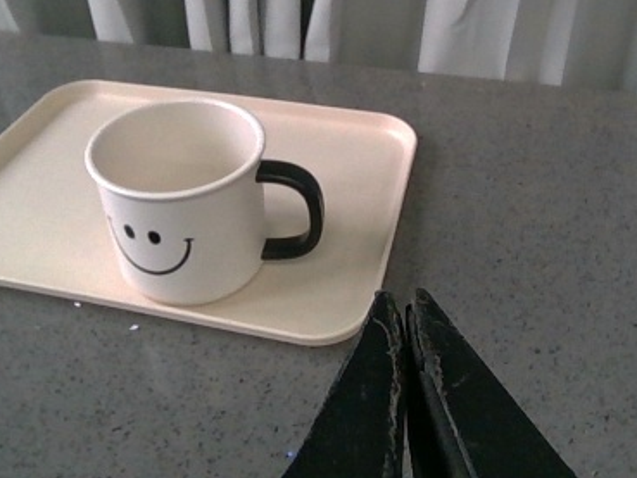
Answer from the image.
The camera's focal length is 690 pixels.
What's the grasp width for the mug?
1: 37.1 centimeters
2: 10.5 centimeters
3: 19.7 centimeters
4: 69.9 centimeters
2

